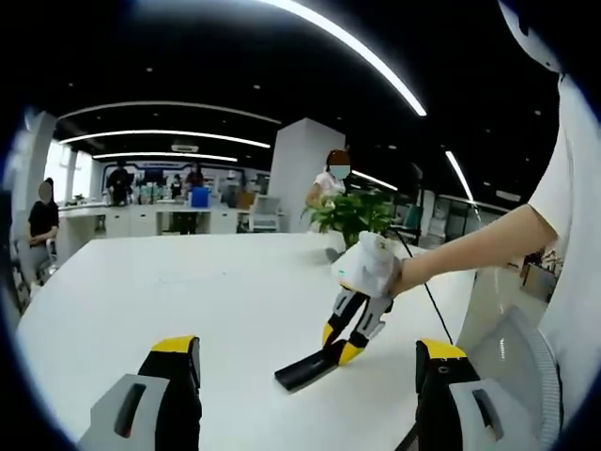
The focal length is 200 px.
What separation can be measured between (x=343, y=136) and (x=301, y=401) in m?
3.763

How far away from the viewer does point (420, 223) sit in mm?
1776

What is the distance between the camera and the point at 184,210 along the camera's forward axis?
2.149 meters

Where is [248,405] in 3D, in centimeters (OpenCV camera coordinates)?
(-8.0, 20.9, 18.0)

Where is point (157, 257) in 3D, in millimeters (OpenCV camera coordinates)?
(-570, 60, 575)

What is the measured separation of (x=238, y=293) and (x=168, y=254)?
0.420 m

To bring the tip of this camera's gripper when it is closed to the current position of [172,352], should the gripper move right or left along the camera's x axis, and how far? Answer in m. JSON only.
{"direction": "left", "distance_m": 0.068}

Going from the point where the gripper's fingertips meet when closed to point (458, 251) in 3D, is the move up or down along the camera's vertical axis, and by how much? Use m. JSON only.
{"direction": "up", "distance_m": 0.037}

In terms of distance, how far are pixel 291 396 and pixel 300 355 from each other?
90mm

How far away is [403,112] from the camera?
2.283 meters

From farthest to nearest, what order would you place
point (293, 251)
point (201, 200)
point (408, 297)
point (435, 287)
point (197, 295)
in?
point (201, 200)
point (293, 251)
point (435, 287)
point (408, 297)
point (197, 295)

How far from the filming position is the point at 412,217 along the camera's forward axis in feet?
5.696

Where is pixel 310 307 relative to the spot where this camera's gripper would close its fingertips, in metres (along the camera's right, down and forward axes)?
(0.001, 0.108, 0.336)

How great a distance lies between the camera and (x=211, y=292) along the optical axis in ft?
1.467

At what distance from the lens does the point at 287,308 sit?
44.2 cm

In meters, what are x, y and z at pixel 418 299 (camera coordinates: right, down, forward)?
(0.342, 0.183, 0.548)

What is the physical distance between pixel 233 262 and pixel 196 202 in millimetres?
2423

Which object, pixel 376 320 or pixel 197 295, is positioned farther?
pixel 197 295

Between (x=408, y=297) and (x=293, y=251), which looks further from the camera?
(x=293, y=251)

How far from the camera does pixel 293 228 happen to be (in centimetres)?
302.1

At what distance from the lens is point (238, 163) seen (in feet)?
15.275

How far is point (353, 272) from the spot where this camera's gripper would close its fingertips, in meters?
0.124

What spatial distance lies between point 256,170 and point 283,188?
6.487 ft

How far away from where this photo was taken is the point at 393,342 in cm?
34.3

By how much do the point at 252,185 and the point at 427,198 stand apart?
15.449 feet

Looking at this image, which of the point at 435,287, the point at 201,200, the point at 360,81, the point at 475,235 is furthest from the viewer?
the point at 201,200

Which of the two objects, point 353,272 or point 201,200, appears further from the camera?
point 201,200
